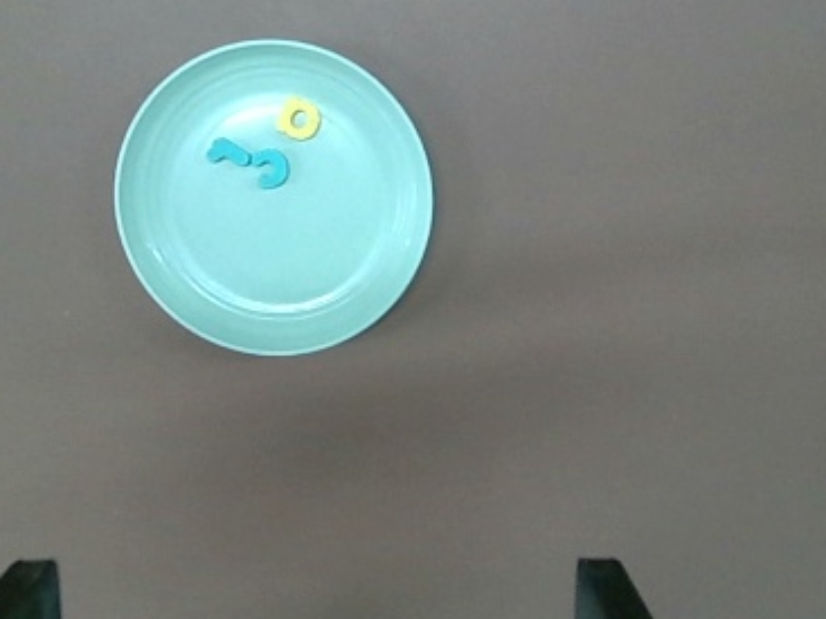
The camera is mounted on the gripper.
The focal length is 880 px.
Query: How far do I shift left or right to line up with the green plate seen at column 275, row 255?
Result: Left by 0.055 m.
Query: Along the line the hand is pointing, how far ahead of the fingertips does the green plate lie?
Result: 0.405 m.
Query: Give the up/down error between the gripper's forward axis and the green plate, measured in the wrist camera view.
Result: Up by 0.022 m.
